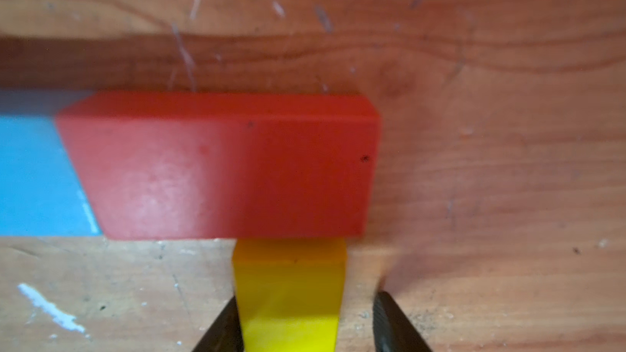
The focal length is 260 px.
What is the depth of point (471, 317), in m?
0.108
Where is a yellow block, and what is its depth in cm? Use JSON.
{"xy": [290, 318], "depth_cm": 7.6}
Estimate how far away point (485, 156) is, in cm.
7.3
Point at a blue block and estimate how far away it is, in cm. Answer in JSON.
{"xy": [10, 176], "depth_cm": 5.2}
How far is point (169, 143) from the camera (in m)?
0.050
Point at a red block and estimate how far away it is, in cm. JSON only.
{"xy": [229, 167], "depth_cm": 5.3}
